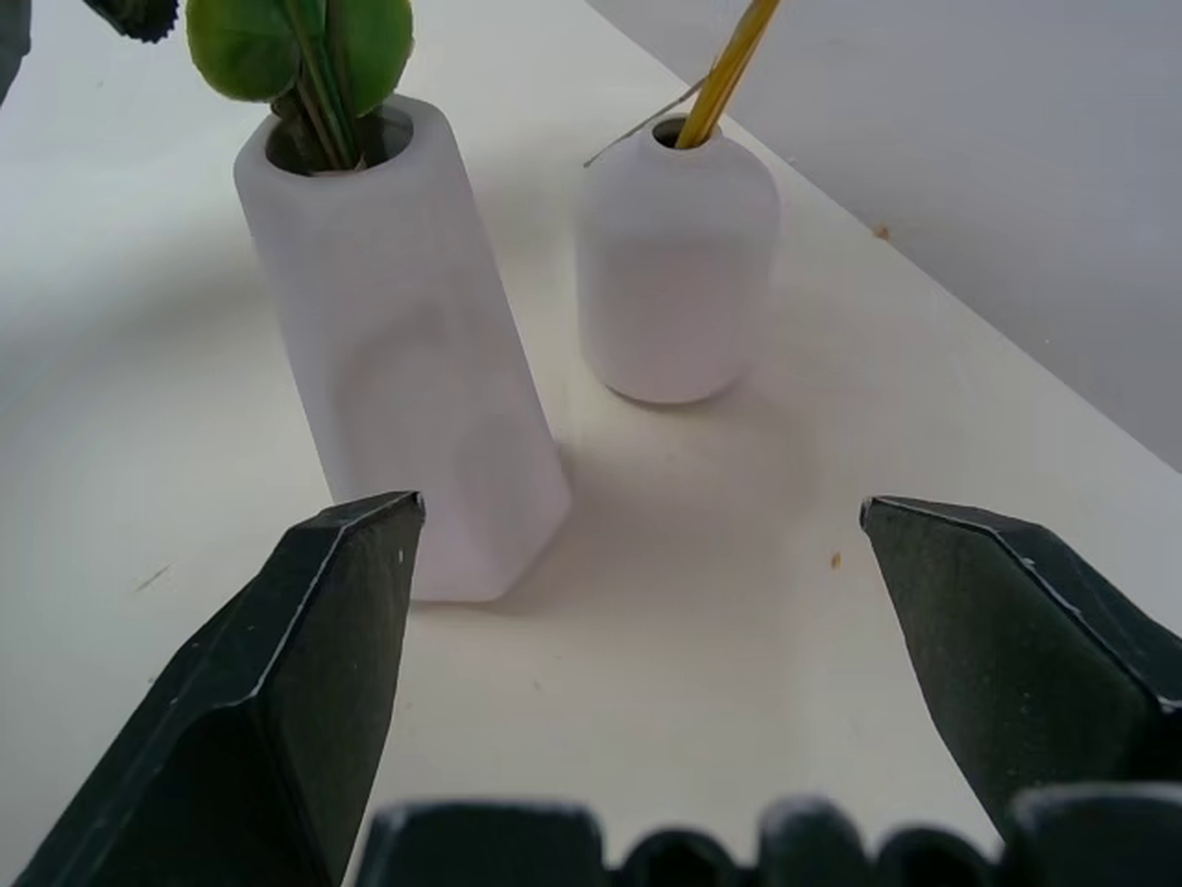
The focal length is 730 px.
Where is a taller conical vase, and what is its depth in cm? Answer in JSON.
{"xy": [379, 267], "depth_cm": 14.7}
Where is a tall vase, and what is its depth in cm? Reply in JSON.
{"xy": [678, 226], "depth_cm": 23.0}
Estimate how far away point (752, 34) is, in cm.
19.5
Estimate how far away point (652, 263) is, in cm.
23.8
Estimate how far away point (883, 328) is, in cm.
31.6
